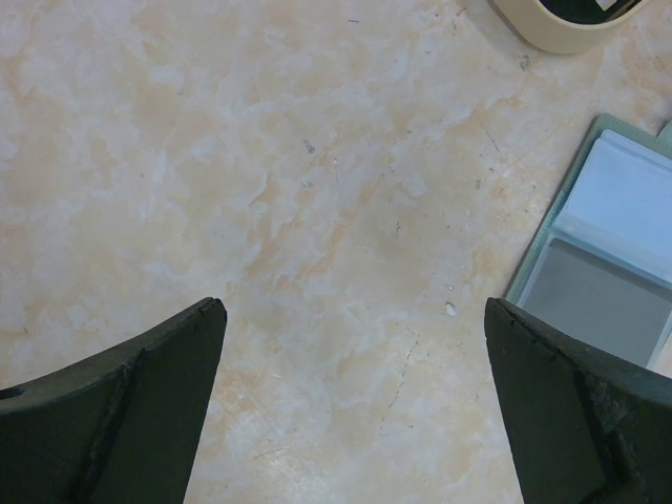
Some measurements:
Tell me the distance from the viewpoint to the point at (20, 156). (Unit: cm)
approx. 33.0 cm
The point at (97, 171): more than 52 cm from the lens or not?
no
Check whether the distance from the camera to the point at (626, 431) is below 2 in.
no
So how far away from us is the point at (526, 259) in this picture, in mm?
approx. 293 mm
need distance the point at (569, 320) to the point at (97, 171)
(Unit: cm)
approx. 33.6 cm
